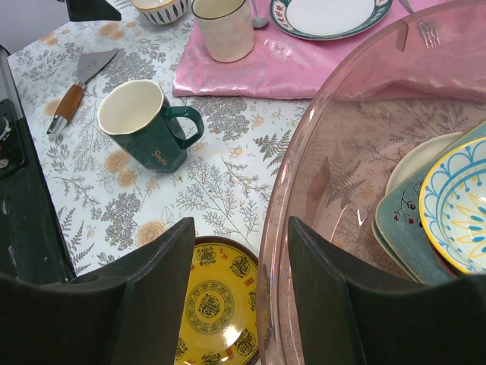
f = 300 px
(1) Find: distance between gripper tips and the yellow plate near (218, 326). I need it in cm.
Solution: About 20.9 centimetres
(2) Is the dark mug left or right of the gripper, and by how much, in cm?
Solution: Left: 12.6 centimetres
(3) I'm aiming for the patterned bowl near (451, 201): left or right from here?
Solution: Right
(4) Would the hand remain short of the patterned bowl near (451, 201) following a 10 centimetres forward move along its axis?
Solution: No
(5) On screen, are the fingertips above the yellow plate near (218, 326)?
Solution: Yes
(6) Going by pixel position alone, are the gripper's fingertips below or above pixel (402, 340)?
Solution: Above
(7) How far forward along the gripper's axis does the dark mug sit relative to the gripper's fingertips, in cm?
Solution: About 20.8 centimetres
